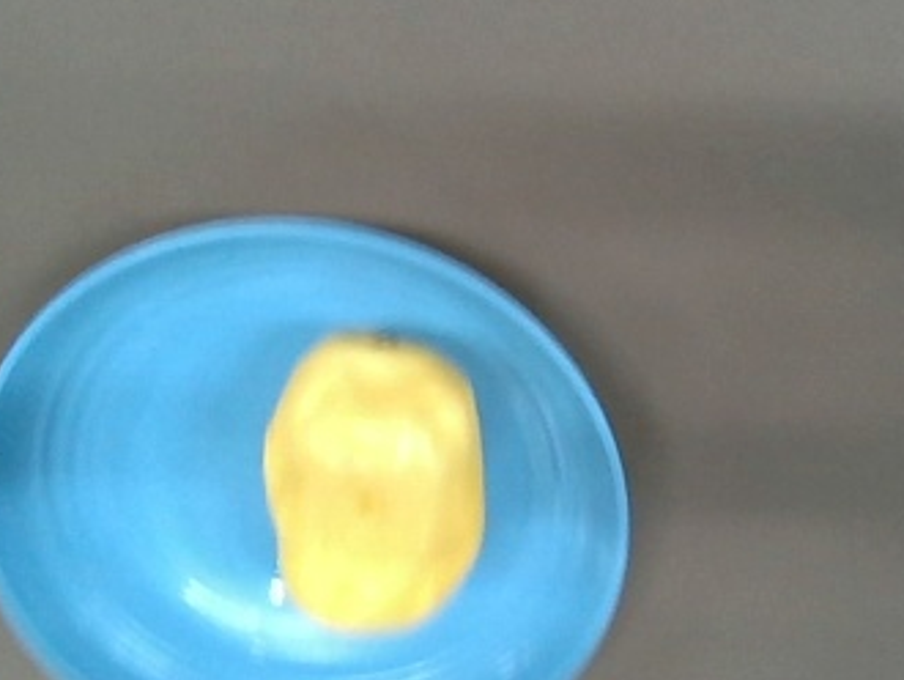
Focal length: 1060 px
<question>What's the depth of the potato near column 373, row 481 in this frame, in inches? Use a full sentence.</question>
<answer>The potato near column 373, row 481 has a depth from the camera of 11.2 in.</answer>
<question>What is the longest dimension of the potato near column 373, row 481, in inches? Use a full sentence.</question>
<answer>The real-world length of the potato near column 373, row 481 comes to approximately 3.4 in.</answer>
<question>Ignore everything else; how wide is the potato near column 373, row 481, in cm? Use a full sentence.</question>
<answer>The estimated width of the potato near column 373, row 481 is 5.9 cm.</answer>
